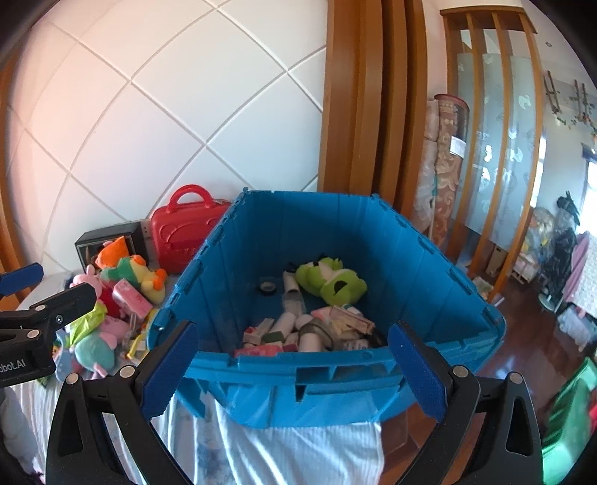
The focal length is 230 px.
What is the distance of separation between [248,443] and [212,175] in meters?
0.817

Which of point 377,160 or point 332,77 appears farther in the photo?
point 377,160

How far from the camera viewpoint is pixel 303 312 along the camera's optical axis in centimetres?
58.3

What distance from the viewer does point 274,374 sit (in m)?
0.175

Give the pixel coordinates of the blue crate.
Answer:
(335,384)

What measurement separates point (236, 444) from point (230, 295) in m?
0.304

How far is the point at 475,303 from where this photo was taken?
0.250m

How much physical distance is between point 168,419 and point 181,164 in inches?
30.70

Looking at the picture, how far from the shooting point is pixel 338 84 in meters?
0.660

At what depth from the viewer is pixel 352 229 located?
0.704 metres

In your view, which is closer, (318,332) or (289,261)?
(318,332)

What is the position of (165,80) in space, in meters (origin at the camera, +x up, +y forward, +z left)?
(0.605, 0.536, 0.450)

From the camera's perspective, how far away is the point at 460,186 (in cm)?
105.4

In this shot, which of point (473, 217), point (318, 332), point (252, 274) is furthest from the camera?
point (473, 217)

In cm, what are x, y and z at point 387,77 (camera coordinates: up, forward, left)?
(70.9, 66.8, -37.2)

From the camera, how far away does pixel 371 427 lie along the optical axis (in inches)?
13.07

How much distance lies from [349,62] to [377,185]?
0.531 meters

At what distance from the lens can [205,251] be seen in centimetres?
30.6
